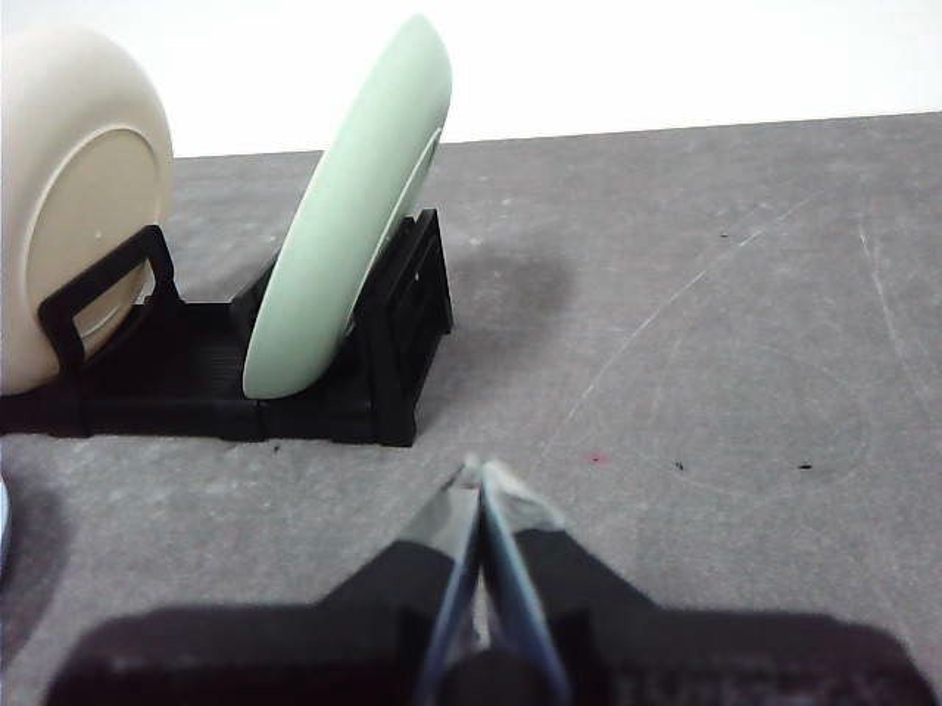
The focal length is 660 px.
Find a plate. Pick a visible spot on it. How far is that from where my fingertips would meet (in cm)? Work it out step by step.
Where the fingertips would meet: pixel (482, 478), depth: about 13.4 cm
Plate: pixel (368, 180), depth: about 24.5 cm
Ahead = object depth - fingertip depth = 24.5 - 13.4 = 11.1 cm
Right of the fingertips: about -4.2 cm
Down from the fingertips: about -8.9 cm
Distance = sqrt(ahead^2 + right^2 + down^2) = sqrt(11.1^2 + (-4.2)^2 + (-8.9)^2) = 14.8 cm
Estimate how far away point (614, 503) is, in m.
0.282
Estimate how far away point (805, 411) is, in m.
0.318
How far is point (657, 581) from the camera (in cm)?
24.8
